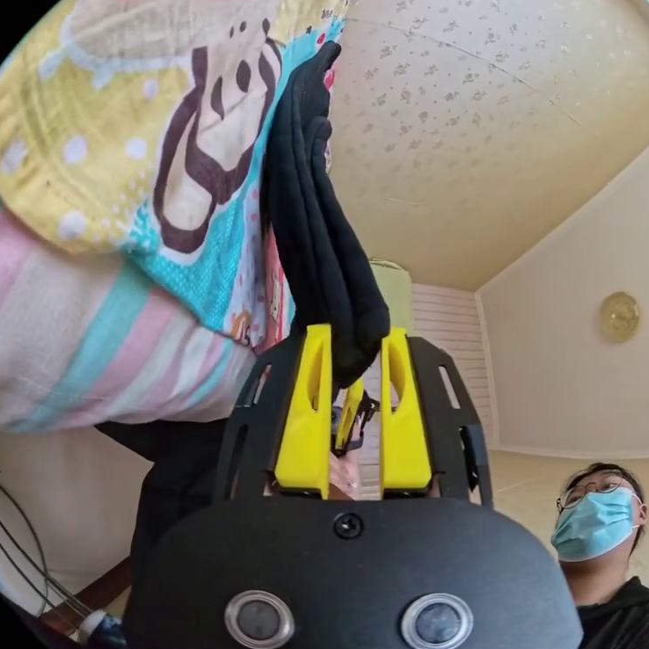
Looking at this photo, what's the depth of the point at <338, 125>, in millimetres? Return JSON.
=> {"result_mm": 1423}
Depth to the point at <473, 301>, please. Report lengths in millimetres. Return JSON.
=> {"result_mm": 3183}
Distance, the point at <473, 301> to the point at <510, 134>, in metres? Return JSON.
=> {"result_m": 2.434}
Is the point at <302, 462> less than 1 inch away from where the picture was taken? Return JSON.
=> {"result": false}
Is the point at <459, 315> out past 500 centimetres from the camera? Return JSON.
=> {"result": false}
